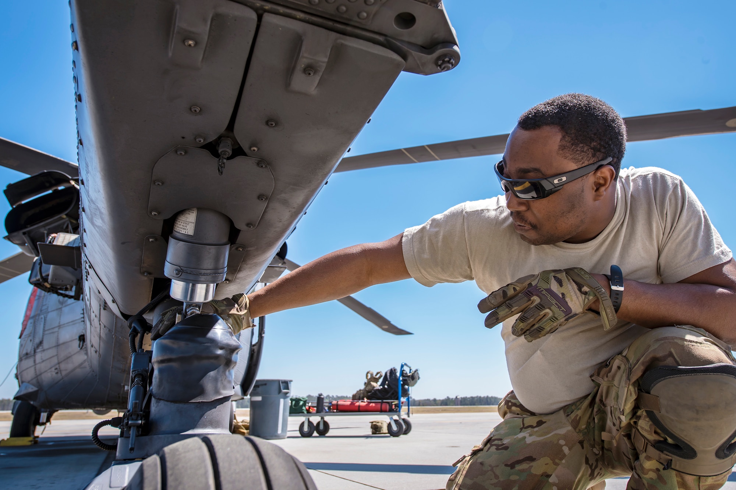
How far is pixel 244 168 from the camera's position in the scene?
1437 mm

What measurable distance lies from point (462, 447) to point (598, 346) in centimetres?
430

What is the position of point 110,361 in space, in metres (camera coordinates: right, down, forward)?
(-1.99, 0.90, 3.83)

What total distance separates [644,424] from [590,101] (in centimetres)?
110

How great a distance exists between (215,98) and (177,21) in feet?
0.78

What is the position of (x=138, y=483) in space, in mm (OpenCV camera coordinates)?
(-385, 399, 830)

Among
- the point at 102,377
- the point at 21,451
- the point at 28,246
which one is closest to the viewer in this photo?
the point at 28,246

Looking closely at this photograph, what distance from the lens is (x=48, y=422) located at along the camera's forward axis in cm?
639

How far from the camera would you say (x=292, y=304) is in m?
1.79

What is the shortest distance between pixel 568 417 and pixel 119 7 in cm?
178

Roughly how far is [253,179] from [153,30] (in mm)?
531

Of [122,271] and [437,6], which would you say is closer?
[437,6]

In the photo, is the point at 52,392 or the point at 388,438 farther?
the point at 388,438

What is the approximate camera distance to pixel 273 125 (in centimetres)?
129

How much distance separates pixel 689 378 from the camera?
4.56ft

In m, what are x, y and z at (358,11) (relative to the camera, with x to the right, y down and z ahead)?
(-0.02, -0.49, 1.04)

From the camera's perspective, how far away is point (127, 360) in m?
3.76

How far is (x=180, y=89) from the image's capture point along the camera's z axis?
1.16 metres

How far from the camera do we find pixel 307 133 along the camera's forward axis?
4.30 ft

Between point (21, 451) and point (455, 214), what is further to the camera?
point (21, 451)

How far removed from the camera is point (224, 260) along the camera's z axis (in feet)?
5.13

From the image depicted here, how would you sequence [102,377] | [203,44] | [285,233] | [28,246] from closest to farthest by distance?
[203,44] → [285,233] → [28,246] → [102,377]

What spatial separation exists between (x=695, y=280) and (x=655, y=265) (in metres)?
0.15
